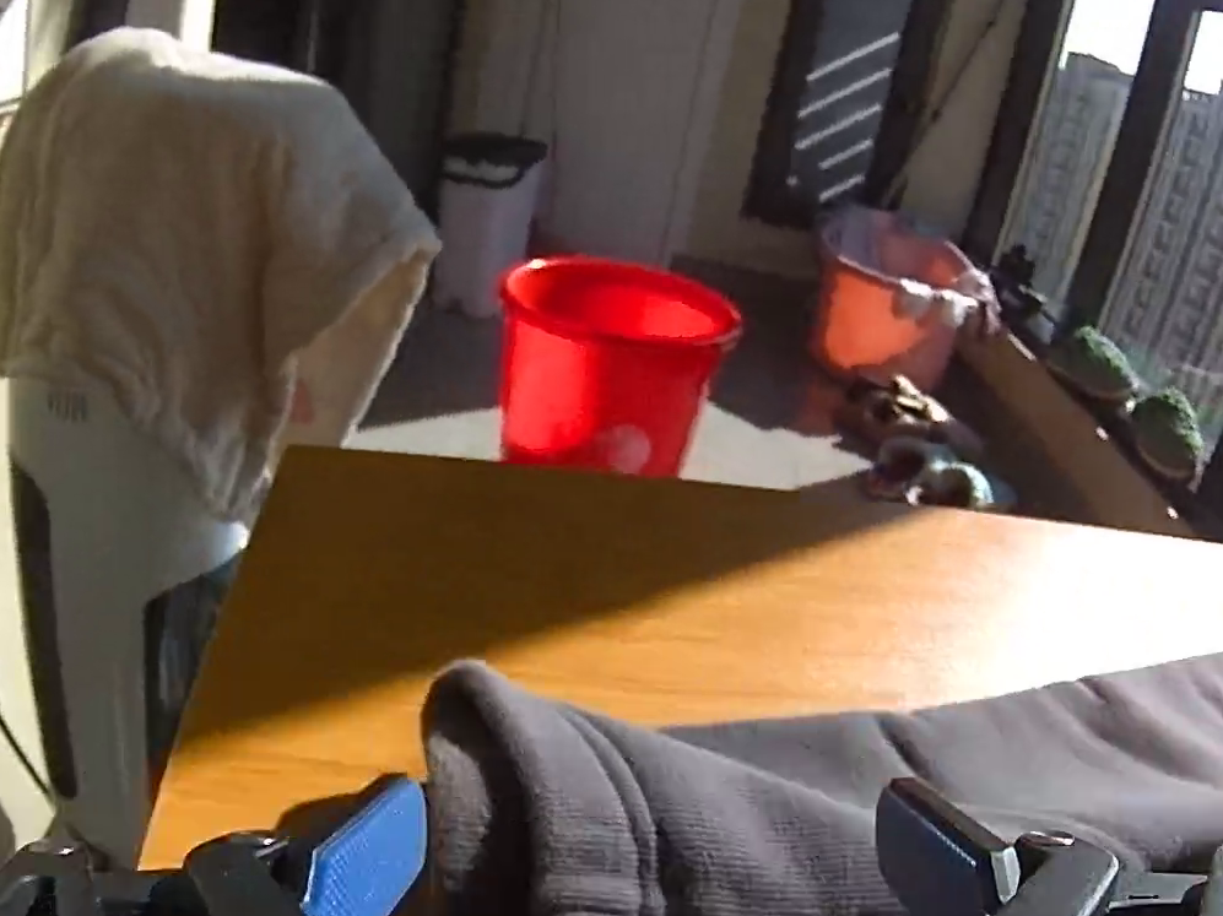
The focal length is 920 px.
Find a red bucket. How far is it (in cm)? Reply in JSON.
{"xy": [612, 346], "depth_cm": 117.6}
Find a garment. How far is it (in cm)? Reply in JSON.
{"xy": [203, 218], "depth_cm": 29.9}
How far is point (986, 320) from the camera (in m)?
2.030
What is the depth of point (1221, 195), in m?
1.457
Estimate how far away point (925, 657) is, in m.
0.359
